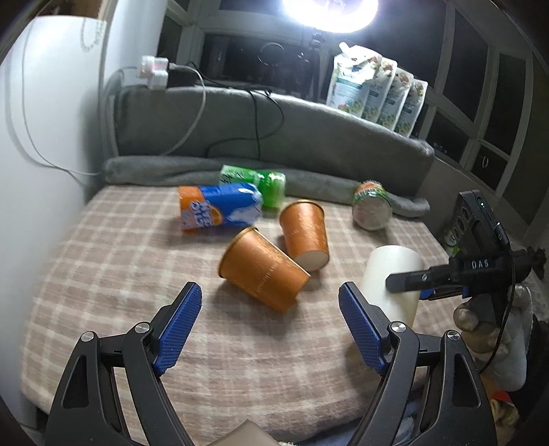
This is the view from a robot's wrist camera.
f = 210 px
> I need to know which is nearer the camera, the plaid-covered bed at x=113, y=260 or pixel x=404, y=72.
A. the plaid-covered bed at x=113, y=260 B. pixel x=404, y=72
A
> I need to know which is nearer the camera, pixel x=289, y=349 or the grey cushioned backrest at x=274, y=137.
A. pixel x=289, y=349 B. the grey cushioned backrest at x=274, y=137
A
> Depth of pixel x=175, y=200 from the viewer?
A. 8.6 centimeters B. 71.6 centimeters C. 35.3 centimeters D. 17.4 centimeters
C
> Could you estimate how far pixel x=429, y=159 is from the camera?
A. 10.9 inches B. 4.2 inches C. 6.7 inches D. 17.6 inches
D
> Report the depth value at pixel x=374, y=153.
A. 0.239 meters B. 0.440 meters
B
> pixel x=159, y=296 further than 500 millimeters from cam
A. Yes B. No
B
